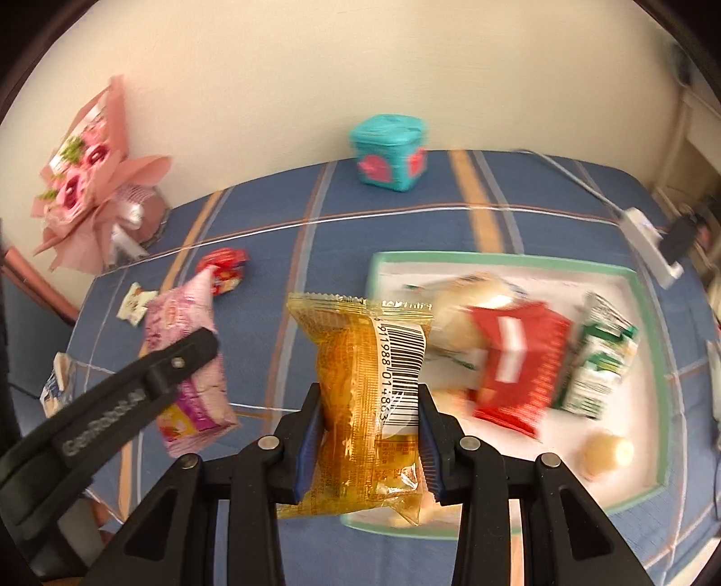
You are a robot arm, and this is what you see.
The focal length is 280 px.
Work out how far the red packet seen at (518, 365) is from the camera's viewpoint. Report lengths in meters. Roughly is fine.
0.15m
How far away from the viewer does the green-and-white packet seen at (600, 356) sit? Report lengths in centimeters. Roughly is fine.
15cm
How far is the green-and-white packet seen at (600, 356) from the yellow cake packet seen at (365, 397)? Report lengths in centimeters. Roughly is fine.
19cm
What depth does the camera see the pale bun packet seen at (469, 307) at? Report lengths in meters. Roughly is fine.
0.16m
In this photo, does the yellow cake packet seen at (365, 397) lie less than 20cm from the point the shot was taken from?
yep
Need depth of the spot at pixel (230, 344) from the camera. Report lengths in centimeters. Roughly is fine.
27cm
